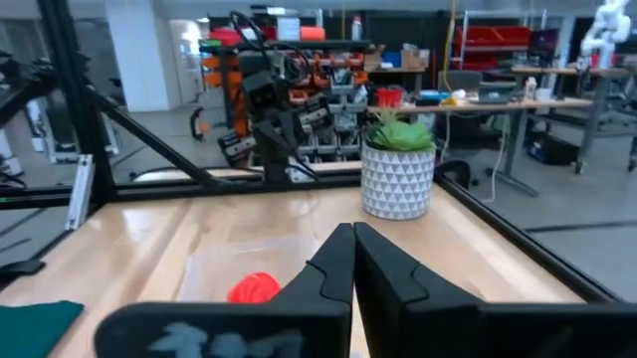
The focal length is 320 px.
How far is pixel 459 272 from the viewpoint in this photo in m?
0.439

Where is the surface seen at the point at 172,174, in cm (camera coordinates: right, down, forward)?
(-35.9, -1.7, 78.2)

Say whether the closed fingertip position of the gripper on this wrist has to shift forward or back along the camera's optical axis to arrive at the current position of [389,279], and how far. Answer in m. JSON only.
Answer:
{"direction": "back", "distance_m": 0.043}

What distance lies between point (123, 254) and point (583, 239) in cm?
256.6

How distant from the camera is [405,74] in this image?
12.475 feet

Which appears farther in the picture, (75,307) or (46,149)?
(46,149)

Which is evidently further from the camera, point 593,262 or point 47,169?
point 47,169

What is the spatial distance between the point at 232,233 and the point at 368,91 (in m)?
2.090

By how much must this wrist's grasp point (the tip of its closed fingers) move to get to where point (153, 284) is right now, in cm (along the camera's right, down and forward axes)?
(-23.2, 11.9, 31.7)

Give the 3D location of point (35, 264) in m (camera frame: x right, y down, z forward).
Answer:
(-0.414, 0.120, 0.465)

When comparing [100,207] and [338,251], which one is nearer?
[338,251]

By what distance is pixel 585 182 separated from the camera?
2959mm

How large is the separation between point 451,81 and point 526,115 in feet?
2.710

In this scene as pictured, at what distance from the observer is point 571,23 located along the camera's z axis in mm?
4212

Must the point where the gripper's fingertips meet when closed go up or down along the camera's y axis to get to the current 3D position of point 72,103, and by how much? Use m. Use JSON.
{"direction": "up", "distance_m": 0.164}

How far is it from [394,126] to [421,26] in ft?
12.492

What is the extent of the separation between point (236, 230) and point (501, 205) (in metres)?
2.554

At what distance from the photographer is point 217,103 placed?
8.335 feet

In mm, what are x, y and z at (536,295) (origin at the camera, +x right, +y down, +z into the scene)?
(267, 141, 395)

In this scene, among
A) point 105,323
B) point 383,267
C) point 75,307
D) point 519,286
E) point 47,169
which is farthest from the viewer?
point 47,169

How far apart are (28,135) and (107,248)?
12.293 feet

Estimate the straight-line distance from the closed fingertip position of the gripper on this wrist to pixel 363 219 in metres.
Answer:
0.492

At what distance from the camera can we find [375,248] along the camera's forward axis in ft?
0.270

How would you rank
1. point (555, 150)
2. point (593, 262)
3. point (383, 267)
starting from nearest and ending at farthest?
point (383, 267) → point (593, 262) → point (555, 150)

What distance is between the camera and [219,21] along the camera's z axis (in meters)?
3.440

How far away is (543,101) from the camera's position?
8.219 ft

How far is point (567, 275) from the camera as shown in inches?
16.11
